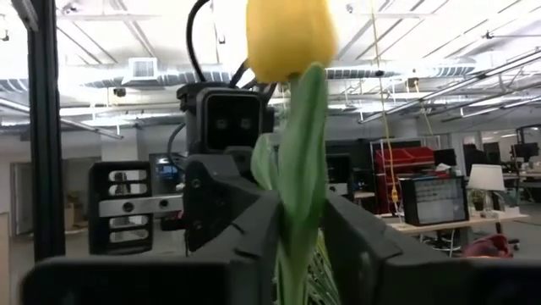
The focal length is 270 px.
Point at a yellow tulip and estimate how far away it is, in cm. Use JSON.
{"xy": [290, 30], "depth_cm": 10.7}
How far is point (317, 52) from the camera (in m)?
0.110
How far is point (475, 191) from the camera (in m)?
2.512
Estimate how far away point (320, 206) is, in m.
0.101
